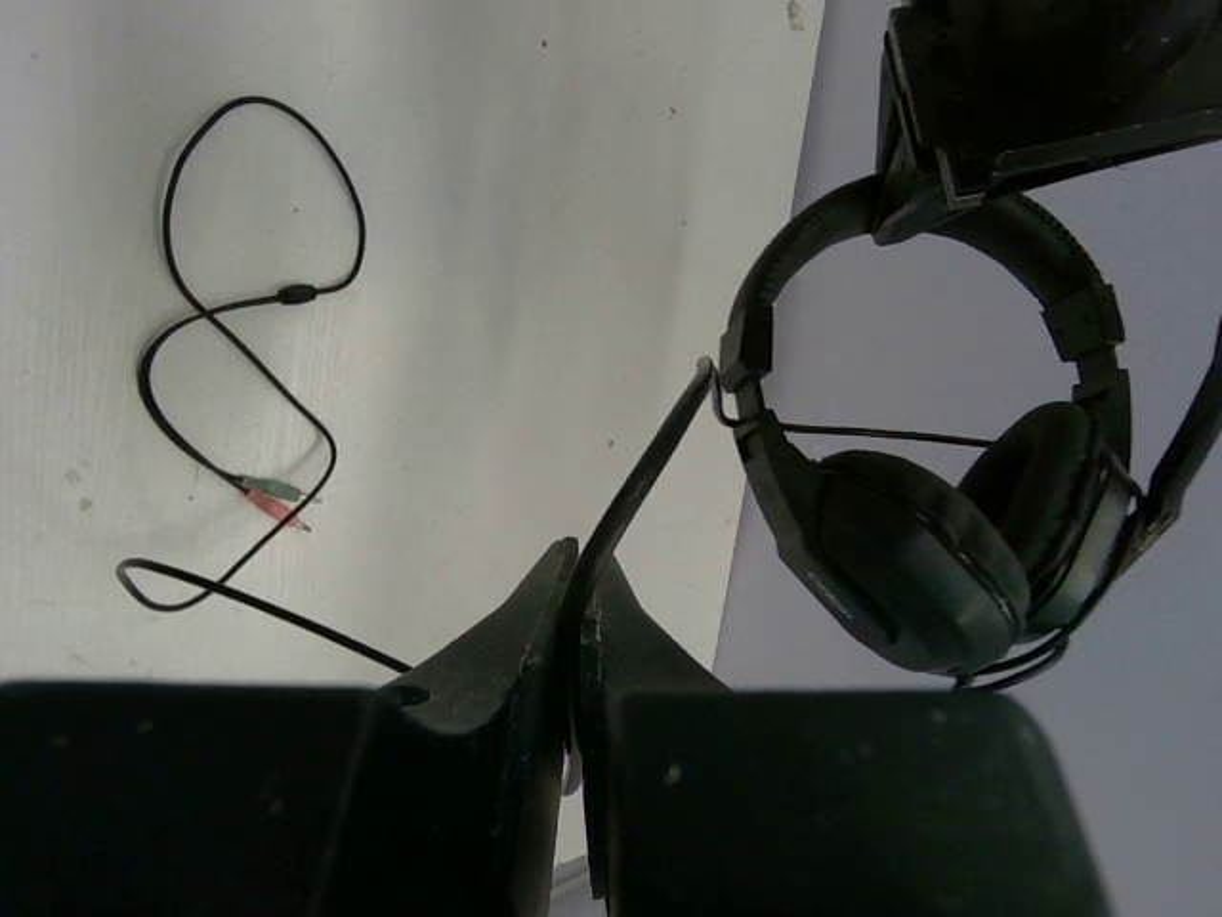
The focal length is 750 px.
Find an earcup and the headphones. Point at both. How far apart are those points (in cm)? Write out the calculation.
Earcup: at (909, 545), depth ~ 24.3 cm
Headphones: at (944, 574), depth ~ 24.2 cm
Offset across the image ~ 1.4 cm
Depth offset = 24.3 - 24.2 = 0.1 cm
Total distance = sqrt(offset across the image**2 + depth offset**2) = sqrt(1.4**2 + 0.1**2) = 1.4 cm
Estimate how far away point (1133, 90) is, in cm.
21.1
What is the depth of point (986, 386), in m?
0.650
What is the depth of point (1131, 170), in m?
0.584
